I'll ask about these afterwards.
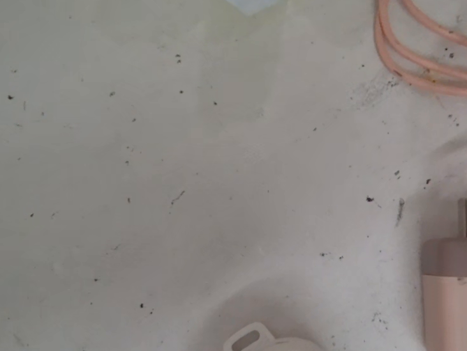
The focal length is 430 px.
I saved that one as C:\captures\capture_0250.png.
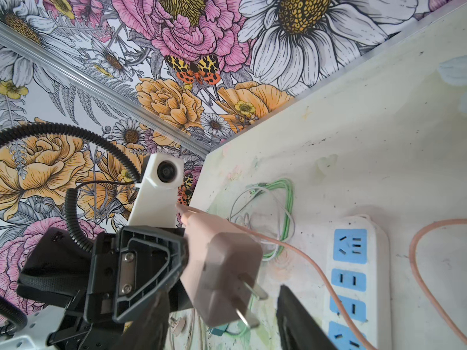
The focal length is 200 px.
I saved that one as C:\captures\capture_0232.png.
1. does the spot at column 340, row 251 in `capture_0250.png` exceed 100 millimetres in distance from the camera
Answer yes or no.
Yes.
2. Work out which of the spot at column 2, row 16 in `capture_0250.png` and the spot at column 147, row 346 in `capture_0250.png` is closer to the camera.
The spot at column 147, row 346 in `capture_0250.png`.
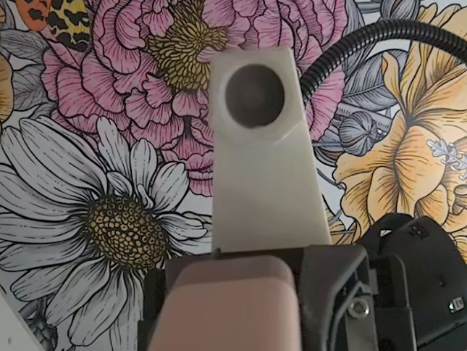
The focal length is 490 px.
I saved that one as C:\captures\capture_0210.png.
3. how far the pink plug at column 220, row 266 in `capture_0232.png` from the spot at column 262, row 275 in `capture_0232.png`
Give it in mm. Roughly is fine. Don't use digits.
Two hundred seventy-eight millimetres.
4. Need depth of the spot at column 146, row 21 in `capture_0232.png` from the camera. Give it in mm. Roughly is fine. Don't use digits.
Four hundred fifty-six millimetres.
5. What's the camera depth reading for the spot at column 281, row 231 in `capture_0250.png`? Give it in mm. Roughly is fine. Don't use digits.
One hundred eighty-two millimetres.
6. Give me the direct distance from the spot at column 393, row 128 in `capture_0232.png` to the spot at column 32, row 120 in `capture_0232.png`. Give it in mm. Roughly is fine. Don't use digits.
Nine hundred thirty-three millimetres.
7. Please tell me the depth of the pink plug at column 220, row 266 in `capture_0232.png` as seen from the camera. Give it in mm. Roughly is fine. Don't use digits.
Eighty-eight millimetres.
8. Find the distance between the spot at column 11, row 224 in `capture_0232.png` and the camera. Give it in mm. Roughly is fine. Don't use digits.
Five hundred forty-six millimetres.
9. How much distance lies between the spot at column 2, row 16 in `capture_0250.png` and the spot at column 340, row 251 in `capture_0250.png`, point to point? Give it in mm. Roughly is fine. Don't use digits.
One hundred seventy-two millimetres.
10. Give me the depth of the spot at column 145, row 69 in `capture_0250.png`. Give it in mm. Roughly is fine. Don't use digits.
Two hundred three millimetres.
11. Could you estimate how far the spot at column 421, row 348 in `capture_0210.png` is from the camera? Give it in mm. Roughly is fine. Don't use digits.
Two hundred forty-five millimetres.
